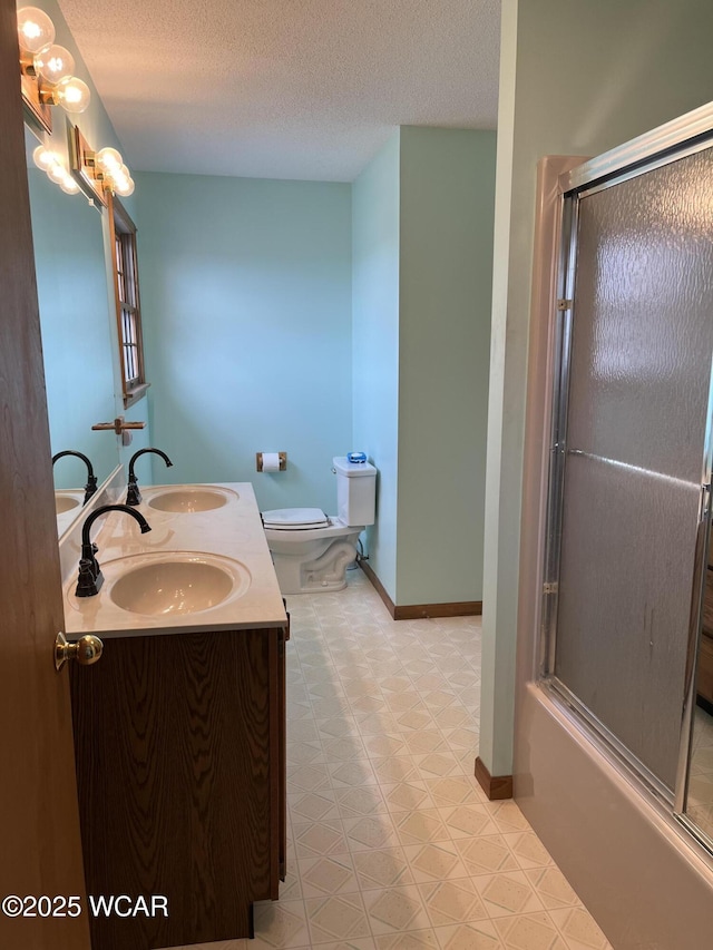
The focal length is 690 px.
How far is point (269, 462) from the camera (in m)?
4.617
